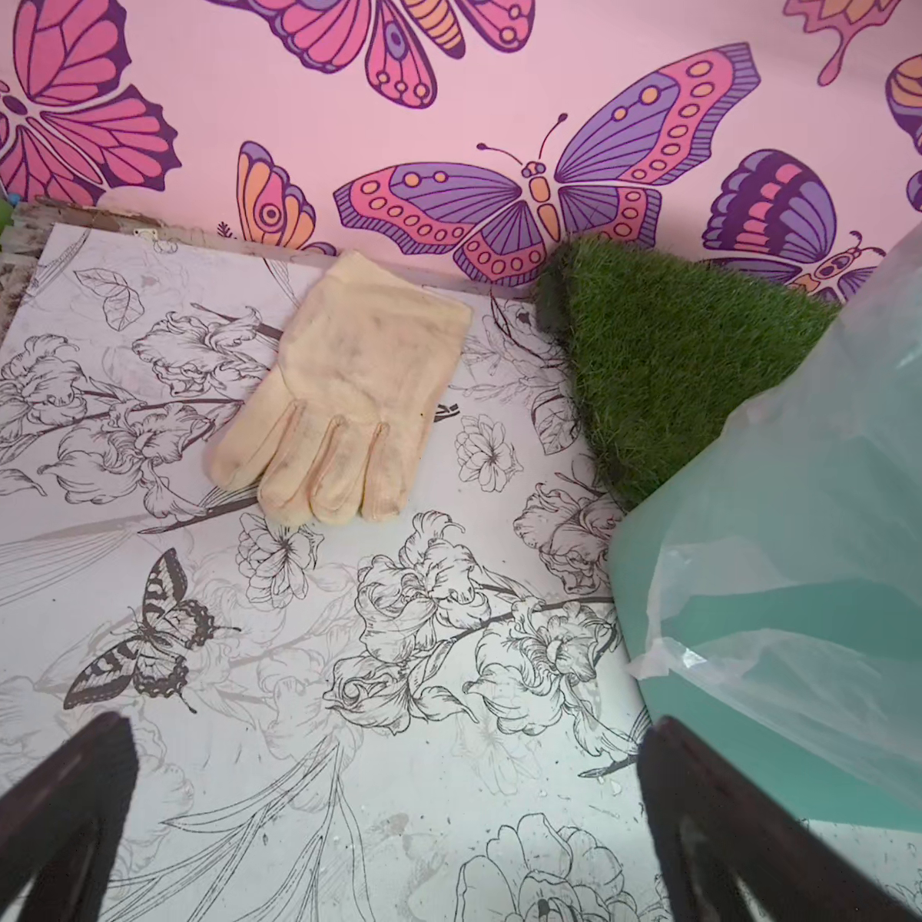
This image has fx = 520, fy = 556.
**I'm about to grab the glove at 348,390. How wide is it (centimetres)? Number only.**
13.3

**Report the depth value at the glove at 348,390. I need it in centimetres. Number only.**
39.6

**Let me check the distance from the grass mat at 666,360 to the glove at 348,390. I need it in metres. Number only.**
0.287

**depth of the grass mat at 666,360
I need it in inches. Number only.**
18.1

